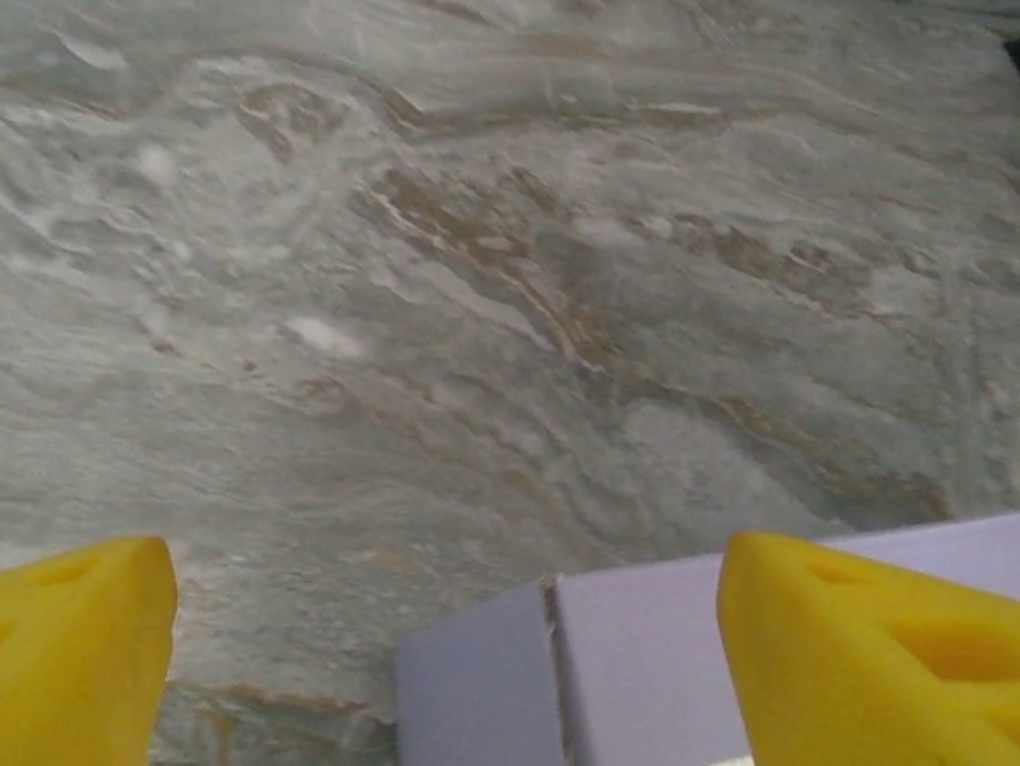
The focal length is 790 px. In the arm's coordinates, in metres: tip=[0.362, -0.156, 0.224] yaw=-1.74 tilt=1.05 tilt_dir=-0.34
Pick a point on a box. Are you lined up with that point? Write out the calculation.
Box: pixel (587, 670)
Where the gripper would land if lowered vertically: (277, 719)
Offset right in the image ≈ 0.046 m
Offset up in the image ≈ -0.001 m
Image right, in the arm's axes = (cos(yaw), sin(yaw)) = (cos(-1.74), sin(-1.74)) = (-0.168, -0.986)
Image up, in the arm's axes = (-sin(yaw), cos(yaw)) = (0.986, -0.168)
Move = offset right * image right + offset up * image up = 0.046 * (-0.168, -0.986) + (-0.001) * (0.986, -0.168) = (-0.009, -0.045) m
Goal = tip + move = (0.362, -0.156) + (-0.009, -0.045) = (0.353, -0.201) m
Distance to move = sqrt((-0.009)^2 + (-0.045)^2) = 0.046 m
Lined up (within 0.02 m)? 0.046 >= 0.02, so no
